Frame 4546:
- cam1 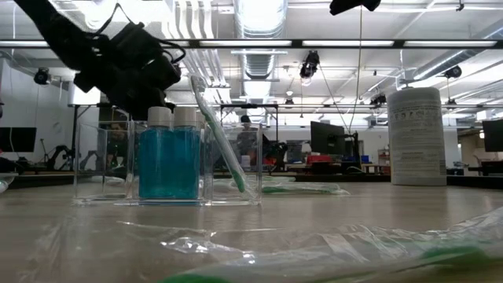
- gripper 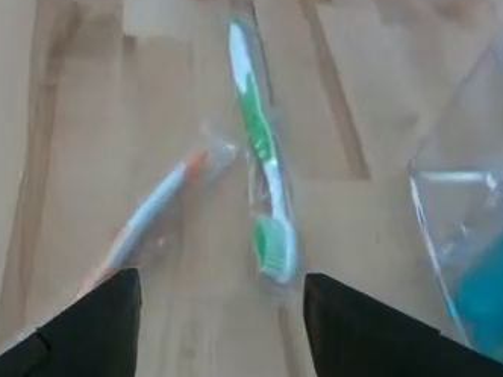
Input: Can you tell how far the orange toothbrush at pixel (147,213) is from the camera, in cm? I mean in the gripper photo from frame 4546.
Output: 22.1cm
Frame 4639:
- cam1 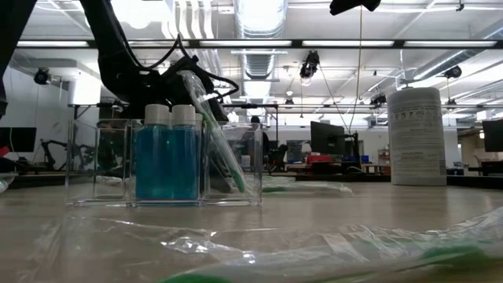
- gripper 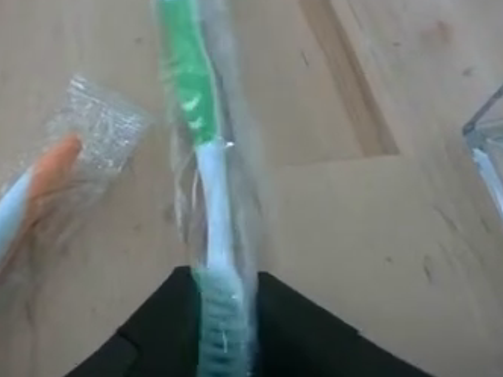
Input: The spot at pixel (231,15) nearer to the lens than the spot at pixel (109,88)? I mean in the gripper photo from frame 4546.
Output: nope
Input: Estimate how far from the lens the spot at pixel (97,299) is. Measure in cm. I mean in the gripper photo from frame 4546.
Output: 8.6cm
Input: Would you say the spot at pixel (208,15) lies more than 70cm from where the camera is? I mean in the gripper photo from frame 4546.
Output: nope
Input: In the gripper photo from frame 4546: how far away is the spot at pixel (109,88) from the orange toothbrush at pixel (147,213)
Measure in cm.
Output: 8.9cm
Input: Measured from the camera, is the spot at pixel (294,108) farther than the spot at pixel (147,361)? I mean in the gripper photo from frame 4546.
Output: yep
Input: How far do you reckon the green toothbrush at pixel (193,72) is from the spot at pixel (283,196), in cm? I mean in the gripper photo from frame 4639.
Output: 3.9cm
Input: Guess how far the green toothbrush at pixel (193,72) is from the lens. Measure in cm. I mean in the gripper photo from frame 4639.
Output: 12.3cm
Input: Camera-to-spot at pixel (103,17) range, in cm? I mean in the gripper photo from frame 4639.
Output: 13.1cm
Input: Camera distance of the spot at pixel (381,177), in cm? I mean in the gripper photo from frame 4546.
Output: 26.6cm
